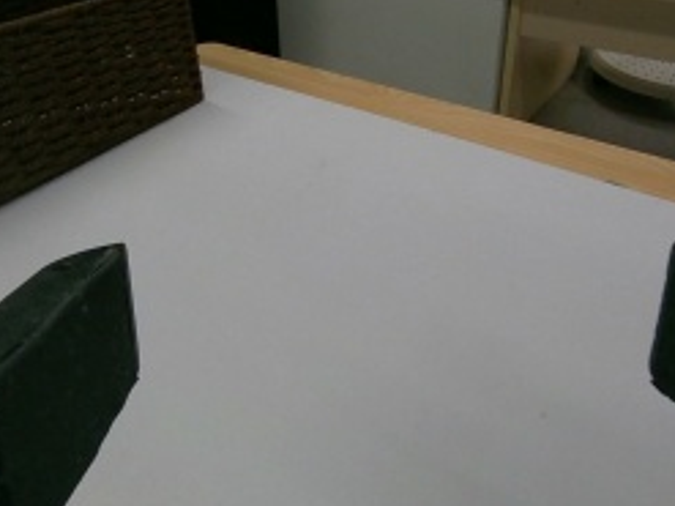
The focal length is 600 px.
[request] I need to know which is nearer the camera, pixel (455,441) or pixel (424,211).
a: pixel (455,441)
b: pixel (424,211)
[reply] a
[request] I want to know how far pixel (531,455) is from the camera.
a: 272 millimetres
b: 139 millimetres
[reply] a
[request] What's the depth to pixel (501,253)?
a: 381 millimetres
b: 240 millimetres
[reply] a
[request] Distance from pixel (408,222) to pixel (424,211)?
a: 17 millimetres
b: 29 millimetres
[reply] a
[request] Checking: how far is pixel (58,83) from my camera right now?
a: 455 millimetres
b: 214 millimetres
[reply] a
